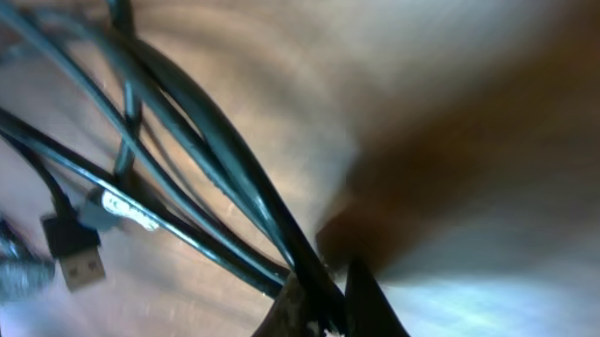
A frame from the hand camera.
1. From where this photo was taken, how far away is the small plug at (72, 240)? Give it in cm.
About 13.8 cm.
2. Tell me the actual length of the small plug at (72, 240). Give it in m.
It comes to about 0.026 m.
